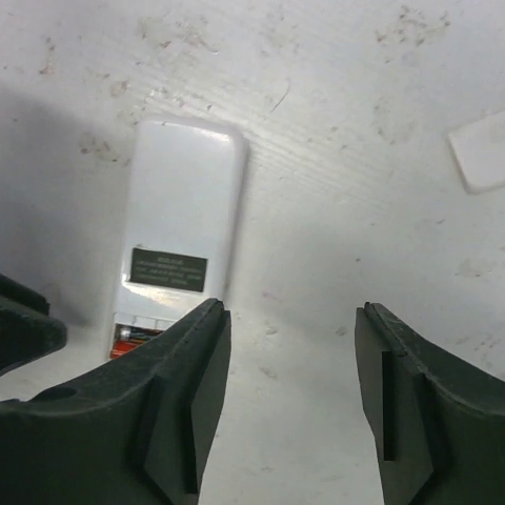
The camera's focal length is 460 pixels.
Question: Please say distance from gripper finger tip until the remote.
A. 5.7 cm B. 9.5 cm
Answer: B

